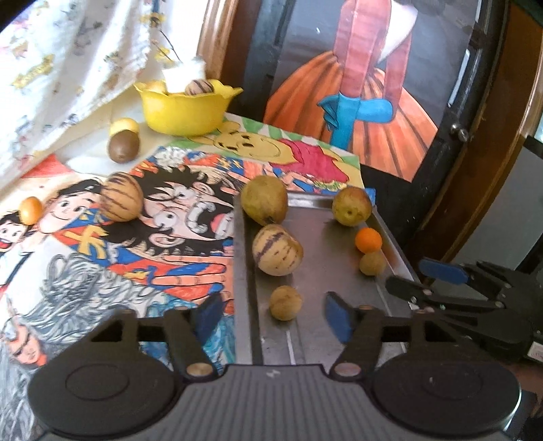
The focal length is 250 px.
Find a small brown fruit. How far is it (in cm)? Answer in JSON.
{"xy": [286, 303], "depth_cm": 19.8}
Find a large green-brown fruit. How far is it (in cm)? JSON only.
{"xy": [265, 200], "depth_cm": 27.0}
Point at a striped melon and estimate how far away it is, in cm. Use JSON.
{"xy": [277, 250], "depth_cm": 21.8}
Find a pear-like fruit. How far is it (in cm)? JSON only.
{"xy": [351, 206], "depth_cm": 29.8}
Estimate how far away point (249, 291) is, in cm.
21.4
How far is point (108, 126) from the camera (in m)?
0.390
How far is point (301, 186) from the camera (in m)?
0.377
